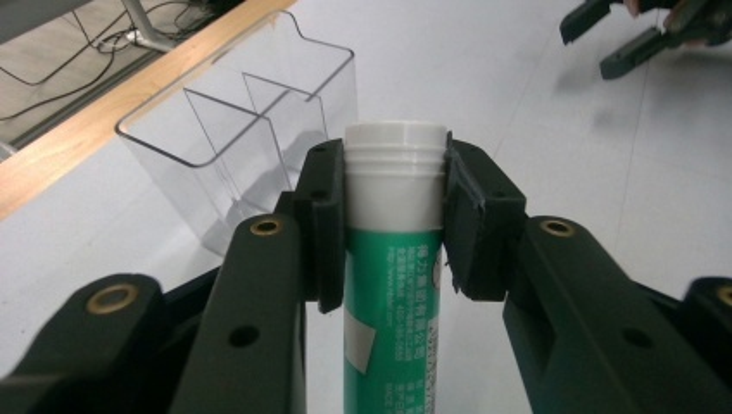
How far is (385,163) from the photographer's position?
0.093 metres

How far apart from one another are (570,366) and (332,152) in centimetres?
7.3

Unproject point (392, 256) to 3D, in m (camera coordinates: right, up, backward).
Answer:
(0.006, -0.011, -0.086)

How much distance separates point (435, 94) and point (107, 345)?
33.0 centimetres

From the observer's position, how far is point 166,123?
195 millimetres

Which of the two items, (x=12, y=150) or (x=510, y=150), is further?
(x=12, y=150)

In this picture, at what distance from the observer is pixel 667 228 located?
0.243 m

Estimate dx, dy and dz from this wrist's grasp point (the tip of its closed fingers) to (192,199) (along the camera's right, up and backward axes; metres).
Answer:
(-0.091, -0.001, -0.079)

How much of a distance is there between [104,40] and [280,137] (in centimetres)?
201.4

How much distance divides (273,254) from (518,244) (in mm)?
51

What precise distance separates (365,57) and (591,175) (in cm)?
23.7

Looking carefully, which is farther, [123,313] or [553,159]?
[553,159]

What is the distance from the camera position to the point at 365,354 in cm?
8.7

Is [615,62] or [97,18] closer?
[615,62]

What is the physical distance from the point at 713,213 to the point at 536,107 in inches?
5.72

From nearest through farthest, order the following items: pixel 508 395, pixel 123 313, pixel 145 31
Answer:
1. pixel 123 313
2. pixel 508 395
3. pixel 145 31

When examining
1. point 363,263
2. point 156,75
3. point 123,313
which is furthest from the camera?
point 156,75

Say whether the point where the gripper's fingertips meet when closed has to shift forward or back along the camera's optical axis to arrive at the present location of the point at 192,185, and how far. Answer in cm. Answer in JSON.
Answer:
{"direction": "forward", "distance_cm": 6.5}

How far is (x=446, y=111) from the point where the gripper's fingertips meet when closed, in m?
0.241

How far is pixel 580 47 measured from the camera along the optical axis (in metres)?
0.379

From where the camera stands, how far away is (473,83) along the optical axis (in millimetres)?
349

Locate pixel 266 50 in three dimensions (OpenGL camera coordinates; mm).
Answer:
(-63, 100, -238)

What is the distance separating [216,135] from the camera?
21.5 centimetres

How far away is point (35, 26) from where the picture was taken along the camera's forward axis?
1271mm

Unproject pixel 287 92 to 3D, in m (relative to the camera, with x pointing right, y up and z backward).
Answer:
(-0.038, 0.056, -0.181)

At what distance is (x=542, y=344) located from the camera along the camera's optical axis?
72 millimetres

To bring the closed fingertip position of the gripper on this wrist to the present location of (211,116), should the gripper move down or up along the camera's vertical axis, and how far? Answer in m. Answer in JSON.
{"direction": "up", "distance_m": 0.045}
